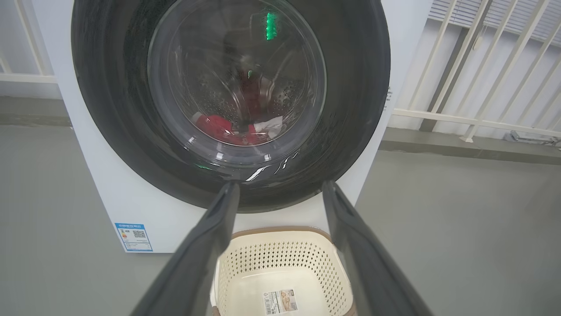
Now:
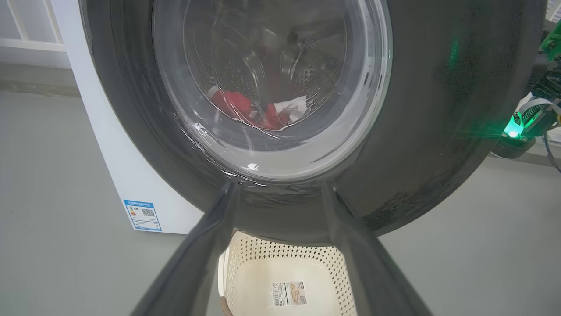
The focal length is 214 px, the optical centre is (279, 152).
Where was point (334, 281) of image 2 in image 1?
[322, 285]
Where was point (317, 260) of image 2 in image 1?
[305, 267]
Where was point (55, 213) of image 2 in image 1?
[45, 242]
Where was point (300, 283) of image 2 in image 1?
[290, 291]
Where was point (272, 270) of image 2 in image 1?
[262, 280]
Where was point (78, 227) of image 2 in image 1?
[68, 254]
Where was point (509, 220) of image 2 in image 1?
[484, 215]
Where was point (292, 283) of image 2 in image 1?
[282, 291]
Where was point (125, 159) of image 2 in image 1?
[115, 184]
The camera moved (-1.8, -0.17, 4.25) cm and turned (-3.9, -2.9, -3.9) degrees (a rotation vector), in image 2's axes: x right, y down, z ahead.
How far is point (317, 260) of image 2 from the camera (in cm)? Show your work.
In image 1: (305, 267)
Lens distortion: small
With the camera's turn undone = (305, 267) rotated by (3.9, 2.9, 3.9) degrees = (308, 251)
Disparity in x = 308 - 317 = -9 px, too small to triangulate
Depth by eye ≈ 55.2 cm
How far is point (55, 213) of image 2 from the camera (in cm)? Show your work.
In image 1: (45, 242)
Lens distortion: too large to triangulate
Depth by eye ≈ 57.6 cm
